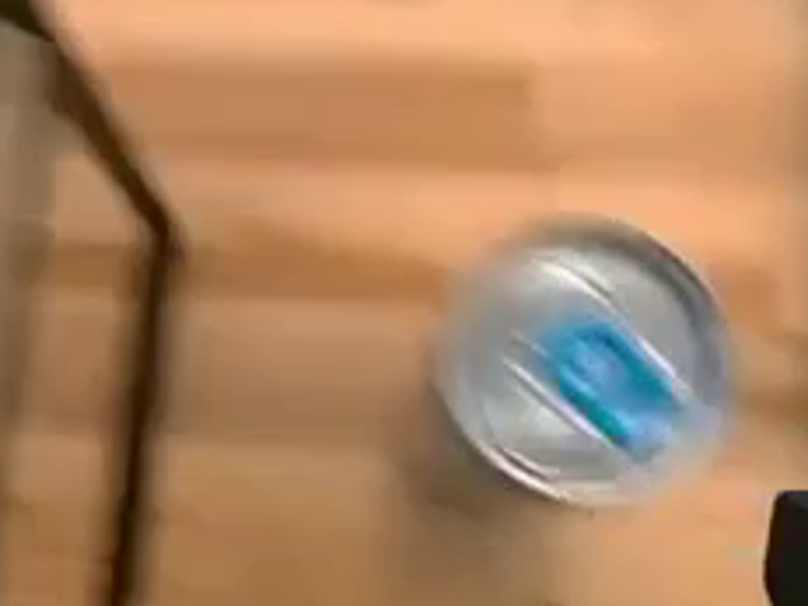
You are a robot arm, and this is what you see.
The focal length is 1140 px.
From the image, the width of the silver beverage can at [585, 341] is estimated at 0.053 metres.
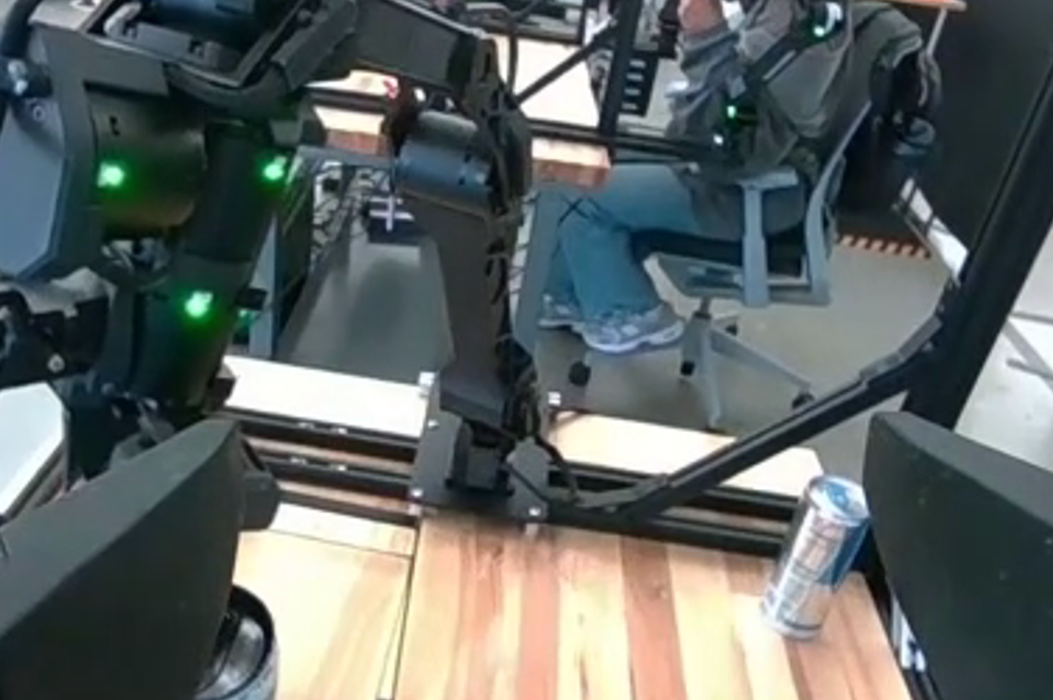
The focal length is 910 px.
From the image, the width of the can at [827, 536] is estimated at 0.052 metres.
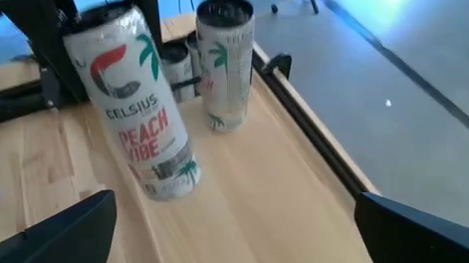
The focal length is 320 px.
From the image, the width of the white canned beverage at [111, 47] is estimated at 0.052 metres.
